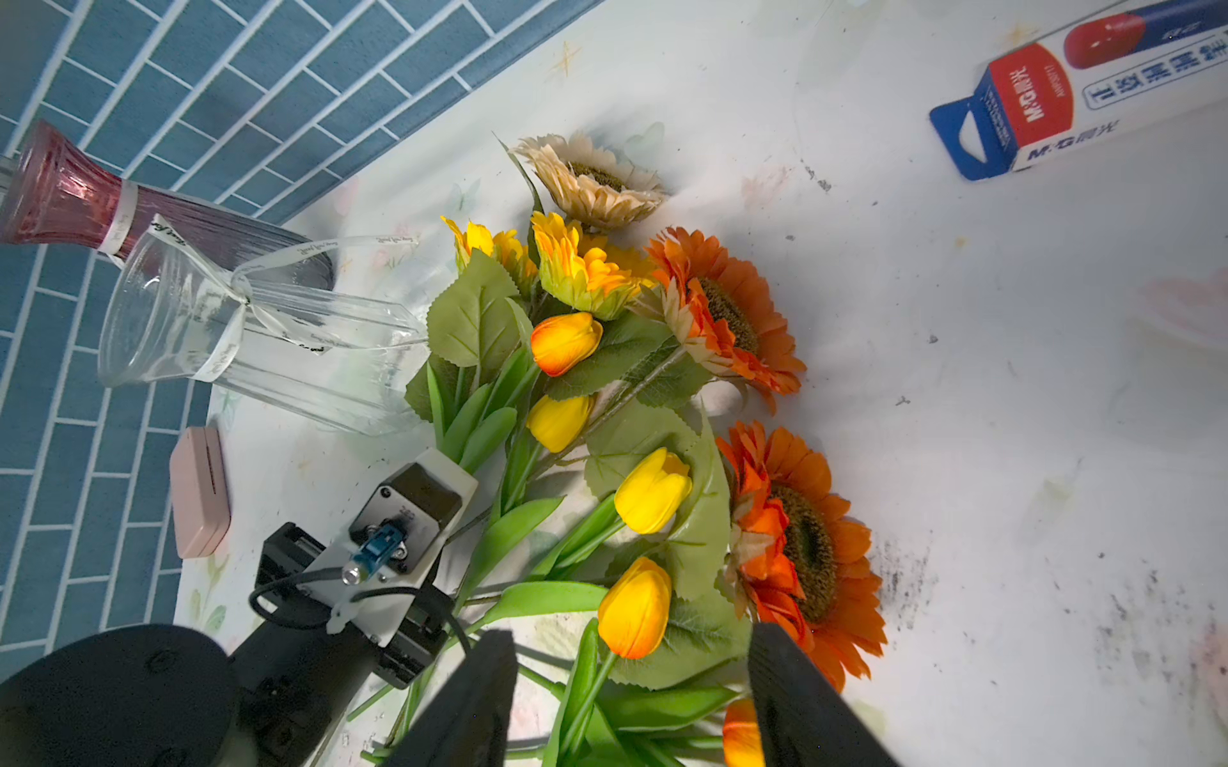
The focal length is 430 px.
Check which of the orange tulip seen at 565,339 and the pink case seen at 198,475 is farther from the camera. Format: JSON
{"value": "pink case"}
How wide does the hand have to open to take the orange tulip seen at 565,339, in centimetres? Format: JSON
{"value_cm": 2.9}
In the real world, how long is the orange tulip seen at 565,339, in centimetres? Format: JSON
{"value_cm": 4.1}
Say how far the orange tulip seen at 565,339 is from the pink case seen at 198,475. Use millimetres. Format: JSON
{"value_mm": 578}
